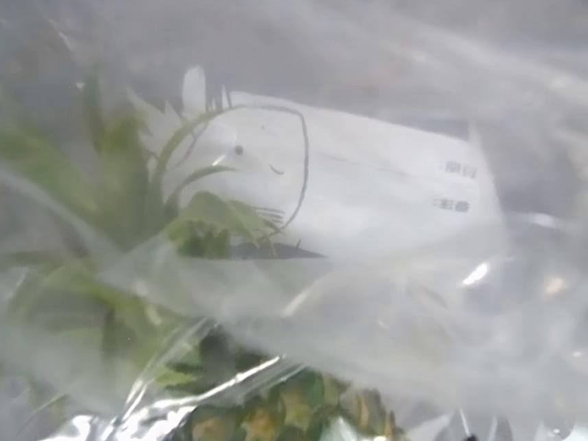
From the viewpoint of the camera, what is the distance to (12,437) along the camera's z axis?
18.0 cm

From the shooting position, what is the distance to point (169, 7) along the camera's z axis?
0.692 ft

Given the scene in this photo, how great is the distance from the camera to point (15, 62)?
0.586ft

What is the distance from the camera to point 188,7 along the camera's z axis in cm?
21.5
